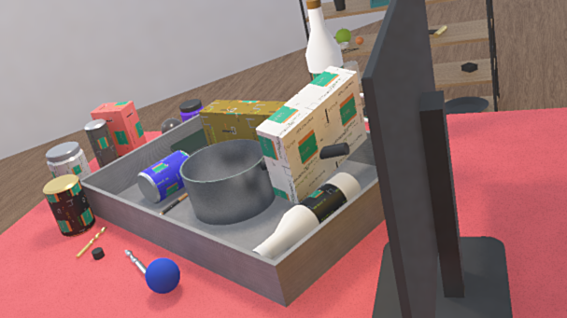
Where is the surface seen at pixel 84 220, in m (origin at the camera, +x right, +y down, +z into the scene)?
(-0.402, 0.125, 1.172)

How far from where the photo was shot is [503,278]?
0.81 meters

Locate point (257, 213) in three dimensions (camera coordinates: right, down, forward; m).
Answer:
(-0.049, 0.100, 1.095)

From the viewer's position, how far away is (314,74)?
4.228 ft

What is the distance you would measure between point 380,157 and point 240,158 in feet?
2.58

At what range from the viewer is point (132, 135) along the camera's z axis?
1.40 meters

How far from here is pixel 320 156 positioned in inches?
40.07

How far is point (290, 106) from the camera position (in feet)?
3.25

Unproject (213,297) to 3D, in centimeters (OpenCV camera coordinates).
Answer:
(-10.8, 21.4, 91.3)

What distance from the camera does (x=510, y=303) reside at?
76.9 cm

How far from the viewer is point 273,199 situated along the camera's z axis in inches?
44.46

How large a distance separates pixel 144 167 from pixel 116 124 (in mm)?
138

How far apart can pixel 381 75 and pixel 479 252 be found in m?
0.51

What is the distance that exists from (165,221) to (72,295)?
0.20 m

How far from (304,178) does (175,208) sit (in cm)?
32.1

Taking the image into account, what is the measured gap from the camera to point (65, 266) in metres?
1.08

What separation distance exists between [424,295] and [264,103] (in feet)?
2.18

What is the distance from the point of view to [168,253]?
1.05m
